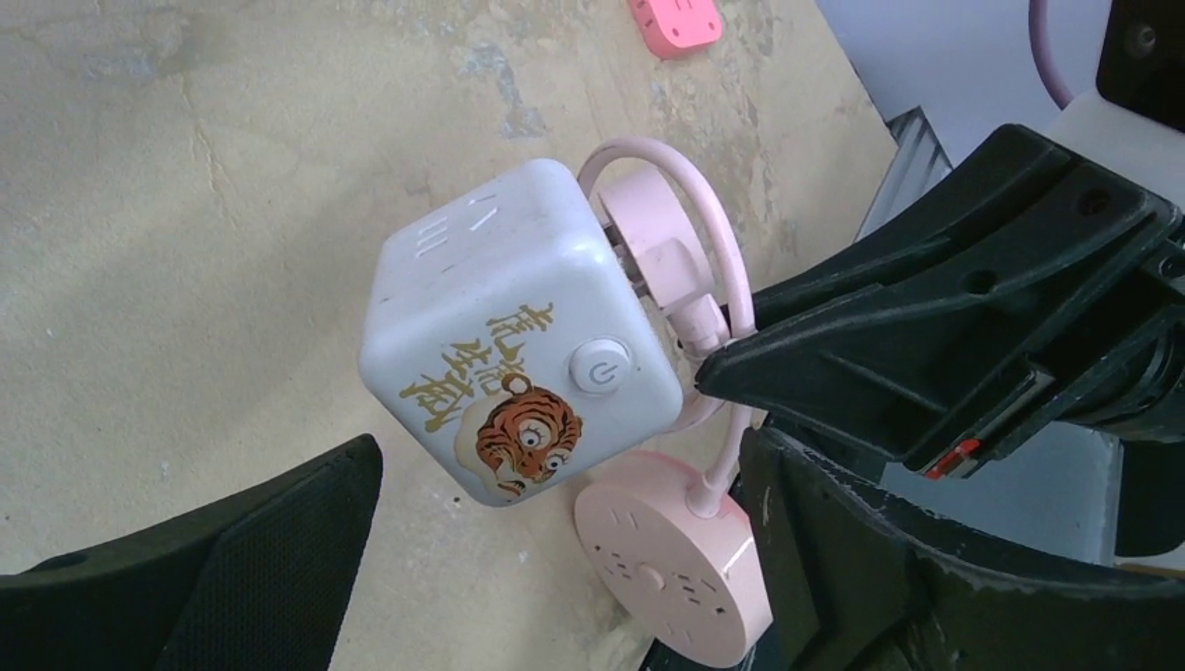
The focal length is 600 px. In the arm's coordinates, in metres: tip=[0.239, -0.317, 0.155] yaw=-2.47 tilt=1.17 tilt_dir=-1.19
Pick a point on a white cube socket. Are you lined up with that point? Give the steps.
White cube socket: pixel (516, 369)
Spot straight below the gripper: (569, 439)
Gap right in the picture ≈ -0.025 m
Gap up in the picture ≈ 0.012 m
Picture right, in the arm's axes = (cos(yaw), sin(yaw)) = (cos(-2.47), sin(-2.47)) = (-0.783, -0.622)
Picture up, in the arm's axes = (-sin(yaw), cos(yaw)) = (0.622, -0.783)
Move = gap right × picture right + gap up × picture up = -0.025 × (-0.783, -0.622) + 0.012 × (0.622, -0.783) = (0.027, 0.006) m
New position = tip + move = (0.239, -0.317) + (0.027, 0.006) = (0.266, -0.311) m
Length of the move = √(0.027² + 0.006²) = 0.028 m
Lined up (within 0.02 m)? 0.028 ≥ 0.02, so no
